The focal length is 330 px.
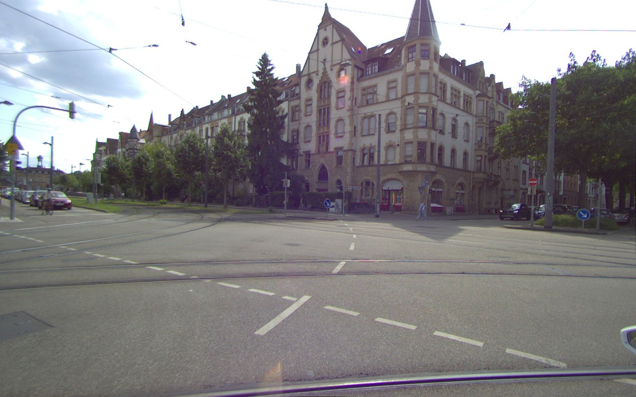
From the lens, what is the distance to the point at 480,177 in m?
43.0

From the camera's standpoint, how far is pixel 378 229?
1548cm

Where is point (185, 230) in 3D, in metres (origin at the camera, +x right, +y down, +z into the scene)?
(-5.22, 1.11, 12.67)

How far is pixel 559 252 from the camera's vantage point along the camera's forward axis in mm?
9802

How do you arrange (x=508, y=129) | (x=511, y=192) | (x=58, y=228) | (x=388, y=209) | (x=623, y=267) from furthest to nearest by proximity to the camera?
(x=511, y=192), (x=388, y=209), (x=508, y=129), (x=58, y=228), (x=623, y=267)

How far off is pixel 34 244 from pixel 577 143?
32.3 metres

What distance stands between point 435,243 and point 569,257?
358 centimetres

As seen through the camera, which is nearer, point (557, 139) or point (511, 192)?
point (557, 139)

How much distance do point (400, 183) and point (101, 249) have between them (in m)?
31.9

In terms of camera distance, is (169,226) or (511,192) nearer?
(169,226)

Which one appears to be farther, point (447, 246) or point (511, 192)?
point (511, 192)

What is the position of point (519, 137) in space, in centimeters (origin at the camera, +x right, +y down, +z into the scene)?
(1630, -502, 2670)

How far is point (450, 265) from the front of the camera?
294 inches

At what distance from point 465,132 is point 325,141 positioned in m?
18.0

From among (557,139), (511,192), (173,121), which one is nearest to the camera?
(557,139)

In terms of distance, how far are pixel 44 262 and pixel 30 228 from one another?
763cm

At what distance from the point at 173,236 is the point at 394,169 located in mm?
29216

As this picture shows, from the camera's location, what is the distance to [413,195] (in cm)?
3505

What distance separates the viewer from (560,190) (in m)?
73.9

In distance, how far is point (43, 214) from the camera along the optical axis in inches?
746

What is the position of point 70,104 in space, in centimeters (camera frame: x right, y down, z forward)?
(-1406, -524, 1835)

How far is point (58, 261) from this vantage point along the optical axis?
6.60m

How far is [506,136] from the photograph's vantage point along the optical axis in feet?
86.5
